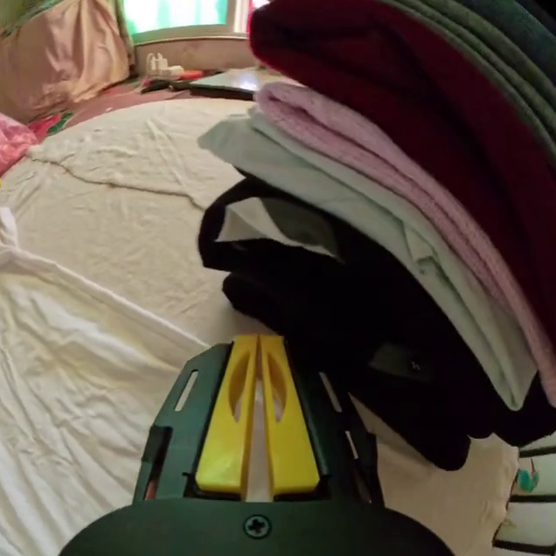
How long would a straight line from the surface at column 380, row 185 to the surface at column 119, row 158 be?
I'd say 49.9cm.

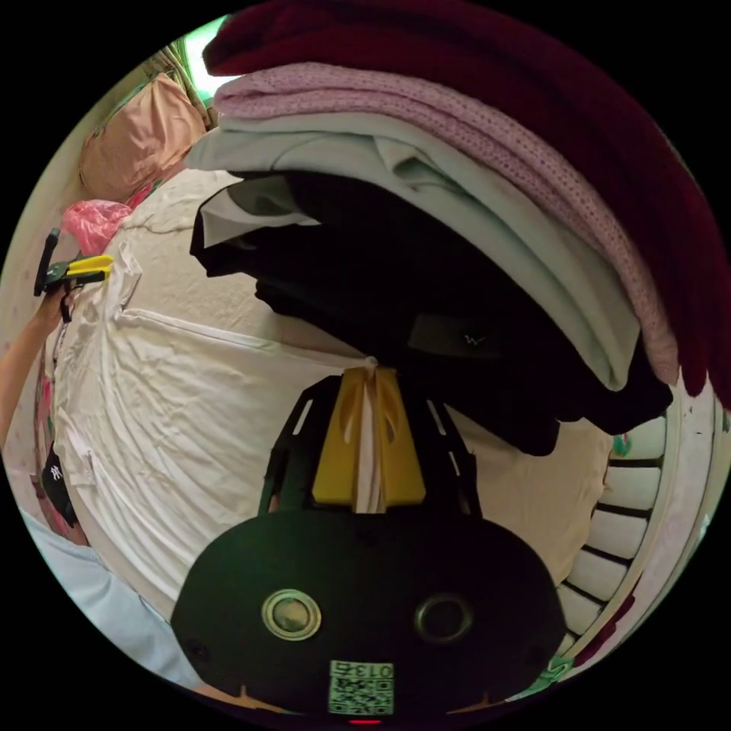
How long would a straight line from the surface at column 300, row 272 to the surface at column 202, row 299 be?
I'd say 18.7cm.

